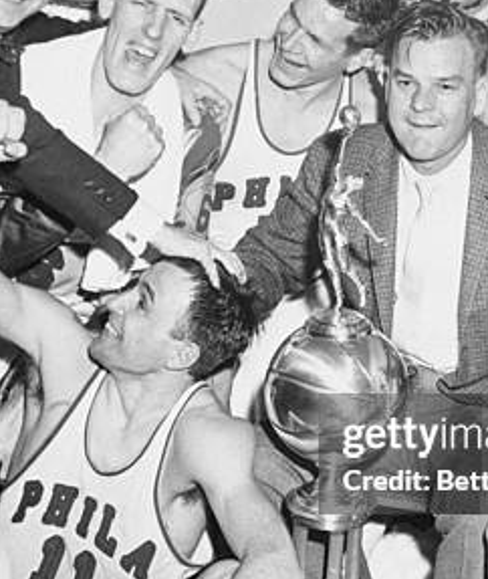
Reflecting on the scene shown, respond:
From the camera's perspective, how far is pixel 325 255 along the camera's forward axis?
11.0ft

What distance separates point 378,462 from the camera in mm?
3654

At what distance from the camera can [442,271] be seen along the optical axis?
12.4 ft

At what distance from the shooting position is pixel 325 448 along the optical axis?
3.26m

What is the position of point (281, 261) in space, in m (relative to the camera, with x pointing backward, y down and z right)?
(-3.95, -0.05, 0.07)

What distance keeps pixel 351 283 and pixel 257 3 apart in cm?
175

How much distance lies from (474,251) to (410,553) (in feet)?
2.56

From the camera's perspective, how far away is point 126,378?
3.45m

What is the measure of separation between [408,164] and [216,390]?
0.56 meters

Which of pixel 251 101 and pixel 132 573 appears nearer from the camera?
pixel 132 573

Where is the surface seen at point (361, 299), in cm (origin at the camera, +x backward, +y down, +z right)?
(-332, 2, 19)

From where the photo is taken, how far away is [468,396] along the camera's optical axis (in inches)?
148

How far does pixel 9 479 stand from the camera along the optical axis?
3531 millimetres

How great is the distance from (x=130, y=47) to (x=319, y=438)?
1126 mm

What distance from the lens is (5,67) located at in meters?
3.66

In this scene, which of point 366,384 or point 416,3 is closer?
point 366,384

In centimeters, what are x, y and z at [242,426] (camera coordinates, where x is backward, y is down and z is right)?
(-337, 22, 0)

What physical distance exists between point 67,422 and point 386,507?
61cm

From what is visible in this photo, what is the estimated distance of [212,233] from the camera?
4.28 m

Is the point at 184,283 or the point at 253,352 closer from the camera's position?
the point at 184,283

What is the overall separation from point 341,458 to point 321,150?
2.91 ft
